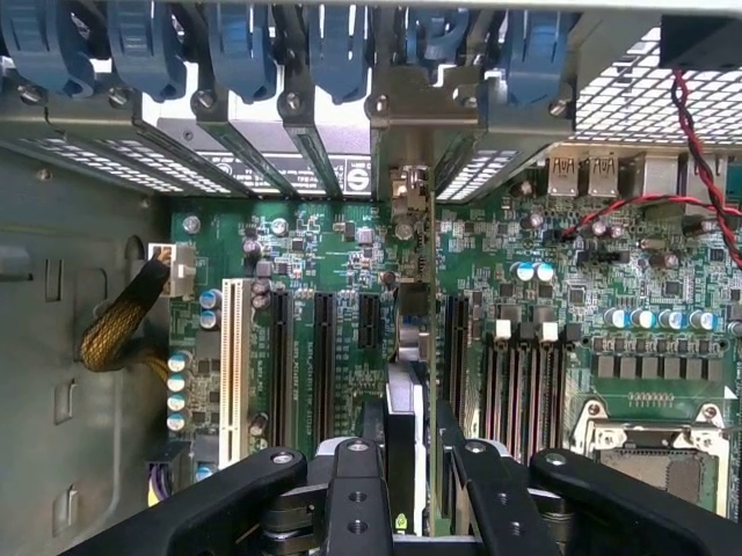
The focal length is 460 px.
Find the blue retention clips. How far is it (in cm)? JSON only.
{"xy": [337, 46], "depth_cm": 9.0}
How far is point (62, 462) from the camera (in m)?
0.156
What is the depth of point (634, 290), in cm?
21.4
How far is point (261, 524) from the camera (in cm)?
9.5
